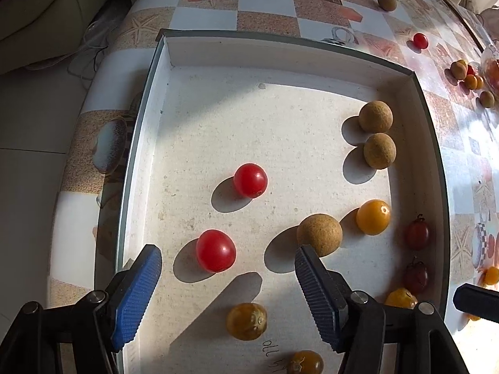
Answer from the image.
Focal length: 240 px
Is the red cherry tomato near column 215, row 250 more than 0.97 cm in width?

yes

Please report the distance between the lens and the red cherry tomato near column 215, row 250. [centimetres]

I'd say 12.7 cm.

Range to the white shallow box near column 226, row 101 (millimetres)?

Estimated at 170 mm.

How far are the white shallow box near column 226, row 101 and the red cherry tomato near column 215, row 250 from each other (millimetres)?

~106 mm

